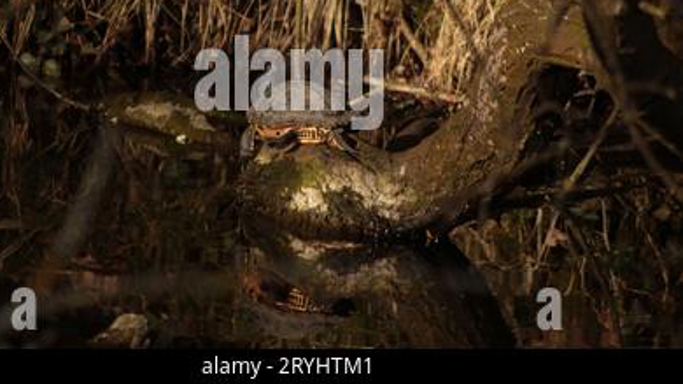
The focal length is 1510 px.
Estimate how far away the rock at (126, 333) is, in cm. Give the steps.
Edges: (91, 339), (151, 341)
Actual size ≈ 14.5 cm
Size in pixels = sqrt((151 - 91)^2 + (341 - 339)^2) = 60 px
Depth = focal length * actual size / size in pixels = 1510 * 14.5 / 60 = 364.9 cm
